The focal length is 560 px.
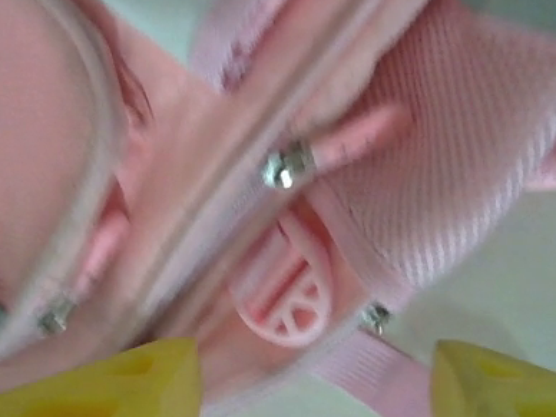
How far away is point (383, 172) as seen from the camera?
0.505 ft

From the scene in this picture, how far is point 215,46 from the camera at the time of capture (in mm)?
149

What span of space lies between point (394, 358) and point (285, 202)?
0.083m

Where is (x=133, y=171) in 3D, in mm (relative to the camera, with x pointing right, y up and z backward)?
(-43, 11, -171)

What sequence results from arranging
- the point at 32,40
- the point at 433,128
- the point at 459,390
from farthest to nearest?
1. the point at 32,40
2. the point at 433,128
3. the point at 459,390

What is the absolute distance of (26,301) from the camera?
0.179 m

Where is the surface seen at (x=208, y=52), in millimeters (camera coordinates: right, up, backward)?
(-19, 42, -150)

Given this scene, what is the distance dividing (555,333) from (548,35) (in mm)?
105

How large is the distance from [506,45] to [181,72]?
0.088 m

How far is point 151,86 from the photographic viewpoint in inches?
6.55

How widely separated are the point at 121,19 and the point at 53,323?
0.322 ft

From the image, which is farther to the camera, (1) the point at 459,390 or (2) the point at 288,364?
(2) the point at 288,364

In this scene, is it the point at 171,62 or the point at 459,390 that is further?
the point at 171,62

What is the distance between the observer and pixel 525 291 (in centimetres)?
18.6

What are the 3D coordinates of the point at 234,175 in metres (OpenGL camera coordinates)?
(-0.012, 0.010, -0.159)

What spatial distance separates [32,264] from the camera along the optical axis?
0.179m

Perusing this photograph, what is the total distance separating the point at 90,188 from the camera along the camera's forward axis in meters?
0.166

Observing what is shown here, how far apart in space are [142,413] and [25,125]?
0.443 ft

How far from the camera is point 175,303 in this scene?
0.186 m

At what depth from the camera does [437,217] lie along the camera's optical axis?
142 mm

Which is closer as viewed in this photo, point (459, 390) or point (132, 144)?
point (459, 390)

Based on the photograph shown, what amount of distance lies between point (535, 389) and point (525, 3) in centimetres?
9.2

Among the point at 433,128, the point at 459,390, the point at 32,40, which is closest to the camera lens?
the point at 459,390
